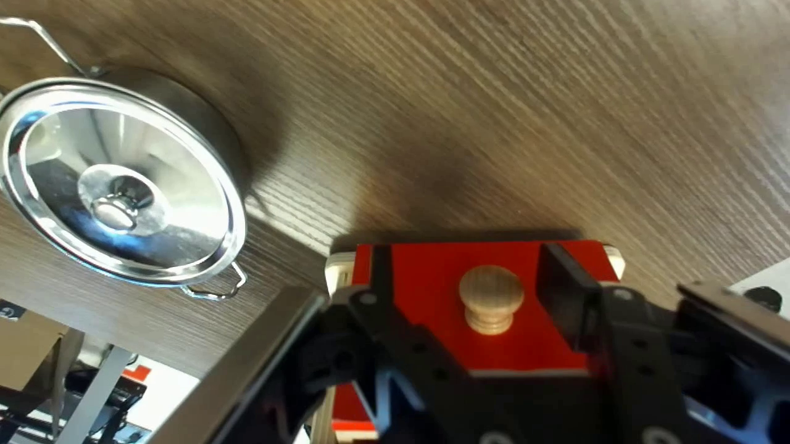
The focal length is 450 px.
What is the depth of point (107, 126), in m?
0.17
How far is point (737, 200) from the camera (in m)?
0.20
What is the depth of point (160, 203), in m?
0.19
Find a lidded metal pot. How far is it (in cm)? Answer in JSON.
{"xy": [123, 185], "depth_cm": 18.3}
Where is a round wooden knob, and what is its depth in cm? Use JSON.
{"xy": [490, 292], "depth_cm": 17.8}
